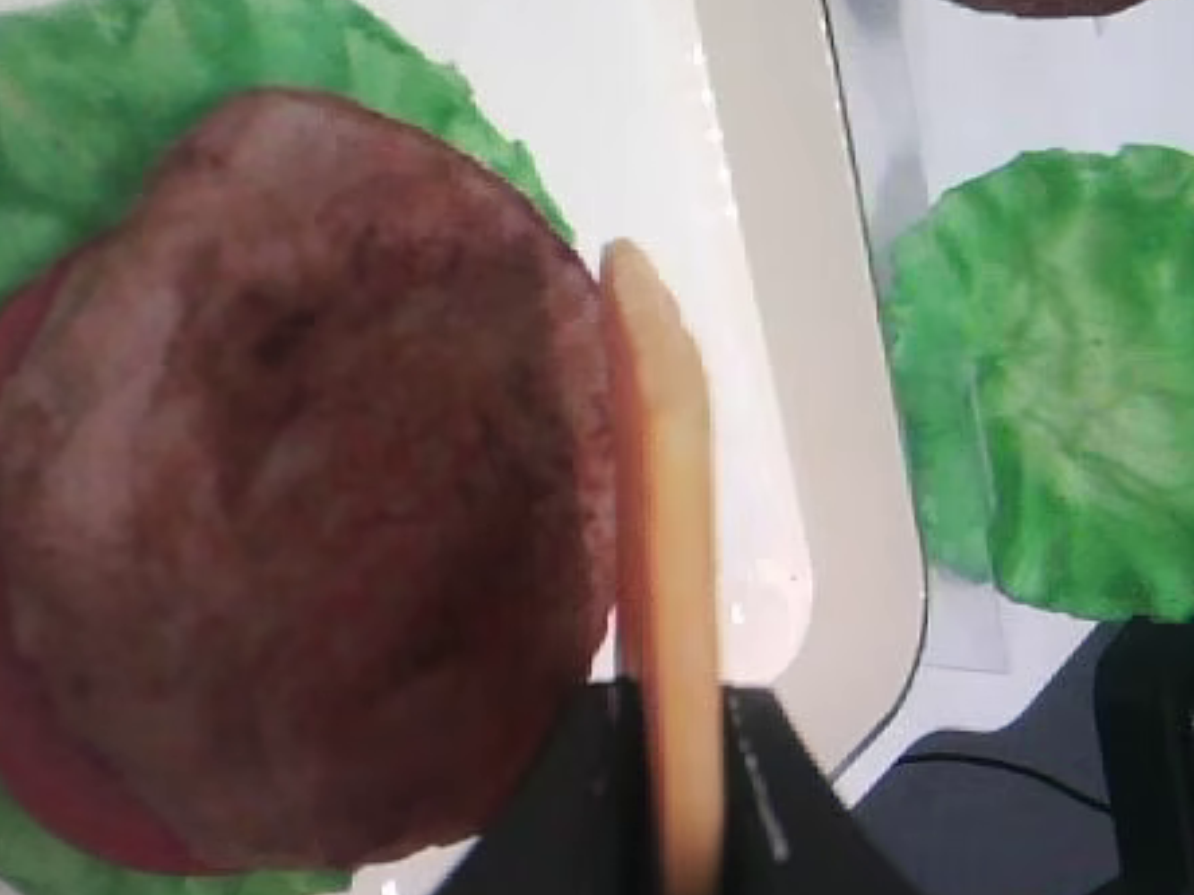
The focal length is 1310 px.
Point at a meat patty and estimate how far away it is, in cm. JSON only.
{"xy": [297, 455], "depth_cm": 14.5}
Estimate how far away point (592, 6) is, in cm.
24.2
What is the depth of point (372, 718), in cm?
15.2
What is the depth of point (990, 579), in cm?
31.9
